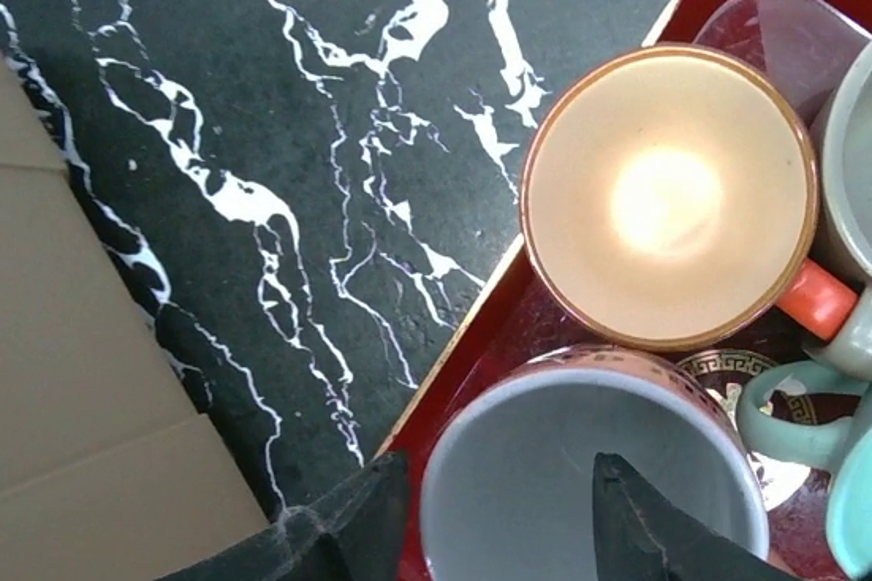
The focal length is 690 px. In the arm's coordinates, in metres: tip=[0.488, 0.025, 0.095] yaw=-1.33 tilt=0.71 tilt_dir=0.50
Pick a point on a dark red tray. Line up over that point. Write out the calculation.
Dark red tray: pixel (513, 328)
Where the gripper would land: (495, 468)
Gap right in the image ≈ -0.013 m (measured in the arm's xy plane; from this camera angle, the point appears right of the landing spot)
Gap up in the image ≈ 0.022 m
Image right, in the arm's axes = (cos(yaw), sin(yaw)) = (cos(-1.33), sin(-1.33)) = (0.238, -0.971)
Image up, in the arm's axes = (-sin(yaw), cos(yaw)) = (0.971, 0.238)
Move = gap right * image right + gap up * image up = -0.013 * (0.238, -0.971) + 0.022 * (0.971, 0.238) = (0.018, 0.018) m
New position = tip + move = (0.488, 0.025) + (0.018, 0.018) = (0.506, 0.043) m
Distance to move = sqrt(0.018^2 + 0.018^2) = 0.025 m
Lined up before moving (within 0.02 m)? 0.025 >= 0.02, so no
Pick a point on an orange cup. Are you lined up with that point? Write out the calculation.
Orange cup: pixel (671, 174)
Where the gripper would land: (495, 468)
Gap right in the image ≈ 0.036 m
Gap up in the image ≈ 0.062 m
Image right, in the arm's axes = (cos(yaw), sin(yaw)) = (cos(-1.33), sin(-1.33)) = (0.238, -0.971)
Image up, in the arm's axes = (-sin(yaw), cos(yaw)) = (0.971, 0.238)
Move = gap right * image right + gap up * image up = 0.036 * (0.238, -0.971) + 0.062 * (0.971, 0.238) = (0.069, -0.020) m
New position = tip + move = (0.488, 0.025) + (0.069, -0.020) = (0.557, 0.005) m
Distance to move = sqrt(0.069^2 + (-0.020)^2) = 0.072 m
Lined up (within 0.02 m)? 0.072 >= 0.02, so no
